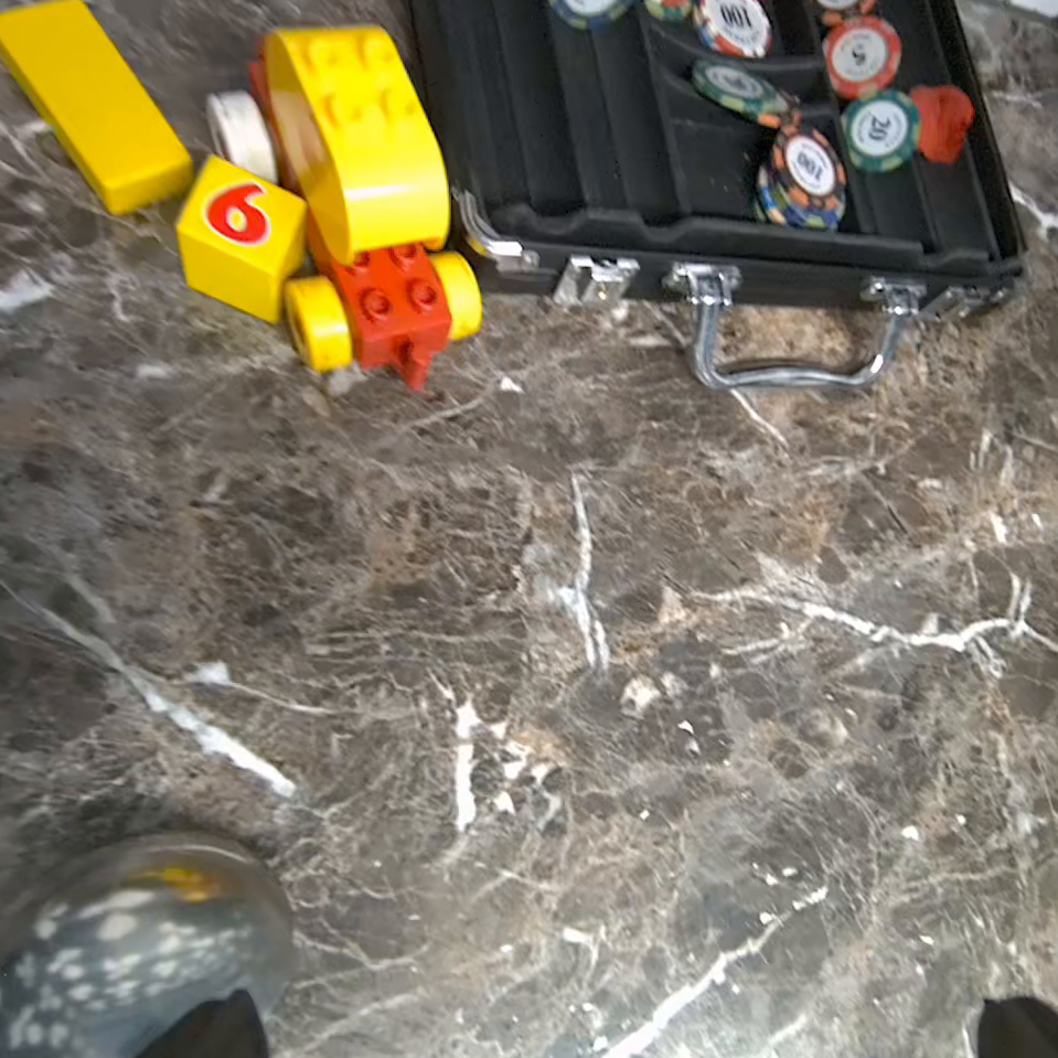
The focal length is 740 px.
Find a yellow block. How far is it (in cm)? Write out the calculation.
Position in the image: (79, 84)
Edges: (51, 126), (131, 70)
Apparent size = sqrt((131 - 51)^2 + (126 - 70)^2) = 98 px
True size ≈ 3.0 cm
Depth = focal length * true size / apparent size = 740 * 3.0 / 98 = 22.7 cm
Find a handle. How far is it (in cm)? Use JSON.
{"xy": [705, 281], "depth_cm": 29.4}
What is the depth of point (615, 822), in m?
0.27
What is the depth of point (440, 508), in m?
0.27
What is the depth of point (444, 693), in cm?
25.4
